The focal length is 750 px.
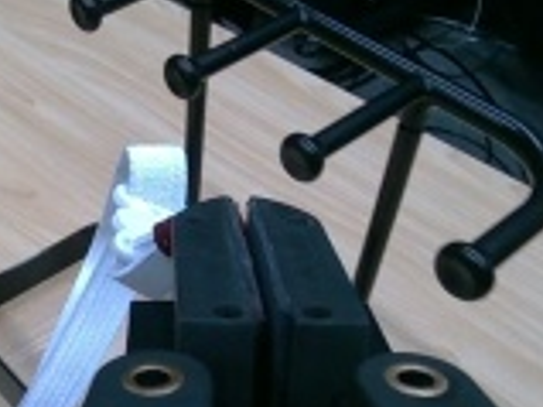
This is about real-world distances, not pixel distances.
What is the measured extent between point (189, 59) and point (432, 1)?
1.841 m

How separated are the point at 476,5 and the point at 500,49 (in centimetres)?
12.7

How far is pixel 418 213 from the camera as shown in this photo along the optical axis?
18.28 inches

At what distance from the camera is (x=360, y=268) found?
261 mm

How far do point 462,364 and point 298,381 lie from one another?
12.62 inches

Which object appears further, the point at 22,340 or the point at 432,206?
the point at 432,206

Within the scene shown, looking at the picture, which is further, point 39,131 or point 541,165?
point 39,131

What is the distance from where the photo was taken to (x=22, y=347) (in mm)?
336

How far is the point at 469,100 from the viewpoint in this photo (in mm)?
205

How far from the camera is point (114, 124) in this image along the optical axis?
487mm

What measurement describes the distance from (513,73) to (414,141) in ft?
5.911

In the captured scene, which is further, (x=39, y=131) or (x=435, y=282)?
(x=39, y=131)

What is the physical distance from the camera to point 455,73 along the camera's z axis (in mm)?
1858

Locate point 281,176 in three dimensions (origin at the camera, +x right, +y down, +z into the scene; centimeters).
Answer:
(0.5, -1.7, 47.3)

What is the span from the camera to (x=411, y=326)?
39.4 centimetres

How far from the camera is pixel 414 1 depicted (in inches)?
73.81

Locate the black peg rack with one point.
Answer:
(312, 49)

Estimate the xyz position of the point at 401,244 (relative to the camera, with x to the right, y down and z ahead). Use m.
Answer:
(0.073, 0.024, 0.441)
